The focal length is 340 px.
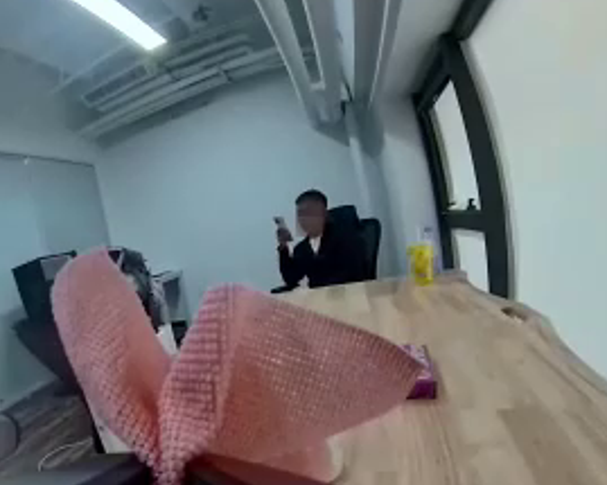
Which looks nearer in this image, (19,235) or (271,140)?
(19,235)

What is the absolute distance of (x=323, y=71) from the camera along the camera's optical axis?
2.29m

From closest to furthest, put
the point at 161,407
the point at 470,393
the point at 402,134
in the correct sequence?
1. the point at 161,407
2. the point at 470,393
3. the point at 402,134

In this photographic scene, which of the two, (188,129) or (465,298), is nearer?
(465,298)

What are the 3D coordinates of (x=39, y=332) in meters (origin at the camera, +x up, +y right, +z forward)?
(-0.315, -0.910, 0.916)

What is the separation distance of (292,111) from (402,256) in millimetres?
1926

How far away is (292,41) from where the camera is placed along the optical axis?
1.81 m

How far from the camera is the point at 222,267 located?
12.817ft

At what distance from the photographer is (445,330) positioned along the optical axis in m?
0.83

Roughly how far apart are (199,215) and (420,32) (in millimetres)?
3018

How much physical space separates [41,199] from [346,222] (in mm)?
3010

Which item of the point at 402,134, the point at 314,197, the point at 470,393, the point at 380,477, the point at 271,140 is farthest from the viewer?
the point at 271,140

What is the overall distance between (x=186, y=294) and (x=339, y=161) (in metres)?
2.34

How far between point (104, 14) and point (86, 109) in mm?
2391

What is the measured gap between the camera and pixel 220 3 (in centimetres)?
289.8

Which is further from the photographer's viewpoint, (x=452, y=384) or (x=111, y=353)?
(x=452, y=384)

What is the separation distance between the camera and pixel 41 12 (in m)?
2.11

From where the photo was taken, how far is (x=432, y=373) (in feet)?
1.84

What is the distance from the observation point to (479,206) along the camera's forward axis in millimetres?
1963

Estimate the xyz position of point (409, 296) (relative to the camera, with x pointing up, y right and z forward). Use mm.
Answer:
(-173, 358, 1188)

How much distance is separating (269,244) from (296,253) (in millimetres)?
1576

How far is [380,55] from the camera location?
79.35 inches

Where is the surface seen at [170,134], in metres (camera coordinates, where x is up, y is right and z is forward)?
(1.371, -1.537, 3.880)
